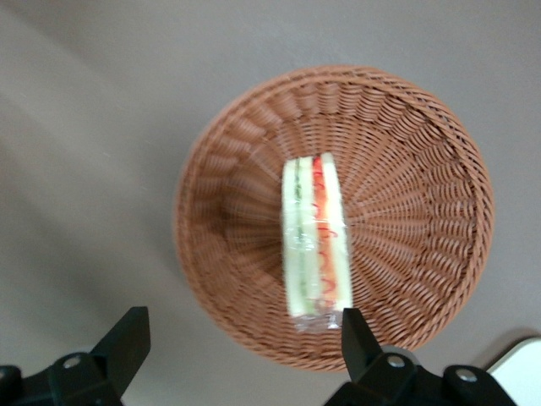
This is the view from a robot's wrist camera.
Q: If you stretched a string from the spot at pixel [397, 98] straight to the spot at pixel [455, 302], how long would it be? (Unit: millimeters) A rough figure will do.
A: 197 millimetres
Q: Out of the spot at pixel [13, 340] and the spot at pixel [166, 72], which is closer in?
A: the spot at pixel [166, 72]
Q: What's the depth to the spot at pixel [397, 98]? (Unit: millimeters) A rough figure will do.
A: 287 millimetres
Q: What's the as-the-crow-flies distance from the spot at pixel [13, 340] to the spot at pixel [166, 72]? (Unit: millimeters) A rough figure will do.
A: 378 millimetres
Q: How far does the spot at pixel [22, 203] sit from the spot at pixel [520, 368]? (Unit: millimeters) A rough figure will do.
A: 605 millimetres
Q: i need the depth for the spot at pixel [520, 368]
(Unit: millimeters) A rough figure will do.
A: 382 millimetres
Q: Estimate depth: the spot at pixel [122, 183]. (Unit: millimeters) A rough figure will do.
A: 361 millimetres
